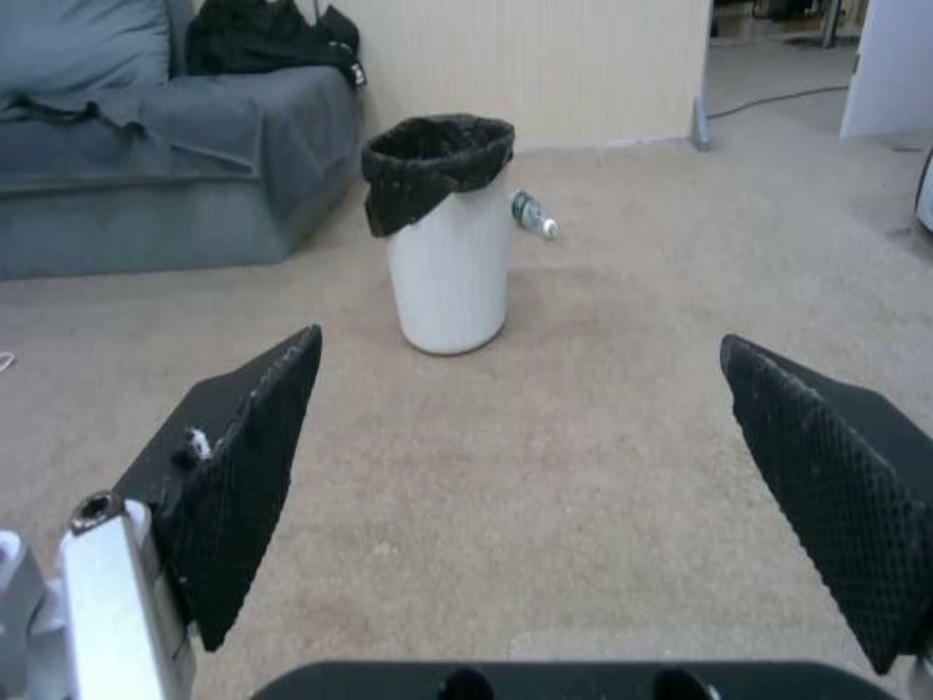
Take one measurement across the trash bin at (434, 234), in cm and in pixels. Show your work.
Physical size ≈ 23.3 cm
Edge pixels: (373, 234), (511, 234)
Apparent size = 511 − 373 = 138 px
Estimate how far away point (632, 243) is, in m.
1.10
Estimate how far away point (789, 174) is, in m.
1.34
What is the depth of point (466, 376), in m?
0.78
